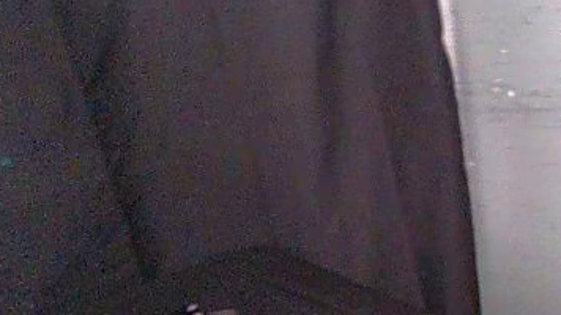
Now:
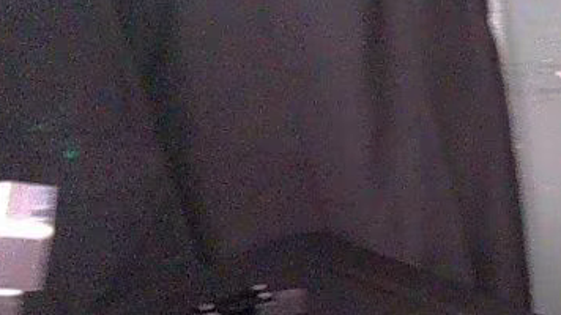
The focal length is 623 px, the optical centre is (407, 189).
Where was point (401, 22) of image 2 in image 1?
[353, 37]
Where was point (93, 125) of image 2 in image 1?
[30, 133]
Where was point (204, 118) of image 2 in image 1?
[148, 129]
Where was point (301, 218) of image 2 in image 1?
[248, 231]
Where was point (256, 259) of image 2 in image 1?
[199, 273]
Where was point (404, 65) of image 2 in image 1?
[355, 80]
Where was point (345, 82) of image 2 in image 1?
[296, 96]
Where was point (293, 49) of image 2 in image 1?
[243, 61]
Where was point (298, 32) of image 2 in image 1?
[248, 44]
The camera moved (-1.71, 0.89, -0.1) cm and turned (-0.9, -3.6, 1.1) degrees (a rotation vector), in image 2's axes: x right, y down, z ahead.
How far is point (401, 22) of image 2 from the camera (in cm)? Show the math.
Same point in image 1: (353, 37)
Lens distortion: small
Corrected for the turn = (353, 37) rotated by (0.9, 3.6, -1.1) degrees = (389, 28)
Parallax in x = 389 - 401 = -12 px
Pixels from centre = 389 - 407 = -18 px
Depth = (focal length × move right - pixels from centre × move ahead) / parallax = (623 × (-1.71) - (-18) × (-0.1)) / (-12) = (-1065.33 - 1.8) / (-12) = -1067.13 / (-12) = 88.9 cm
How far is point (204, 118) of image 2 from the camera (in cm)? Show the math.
Same point in image 1: (148, 129)
Lens distortion: small
Corrected for the turn = (148, 129) rotated by (0.9, 3.6, -1.1) degrees = (191, 125)
Parallax in x = 191 - 204 = -13 px
Pixels from centre = 191 - 407 = -216 px
Depth = (focal length × move right - pixels from centre × move ahead) / parallax = (623 × (-1.71) - (-216) × (-0.1)) / (-13) = (-1065.33 - 21.6) / (-13) = -1086.93 / (-13) = 83.6 cm
